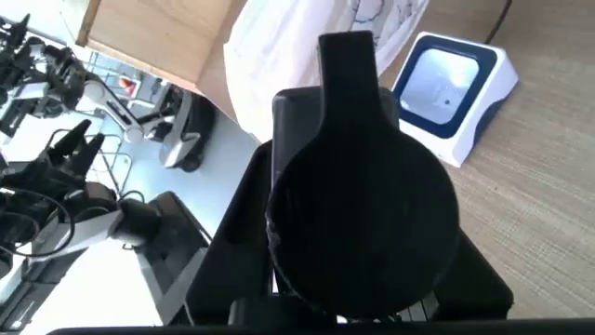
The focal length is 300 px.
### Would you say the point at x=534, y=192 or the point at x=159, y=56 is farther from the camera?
The point at x=159, y=56.

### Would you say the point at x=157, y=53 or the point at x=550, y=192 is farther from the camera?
The point at x=157, y=53.

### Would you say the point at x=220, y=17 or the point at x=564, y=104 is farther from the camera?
The point at x=220, y=17.

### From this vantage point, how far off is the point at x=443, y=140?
~30.0cm.

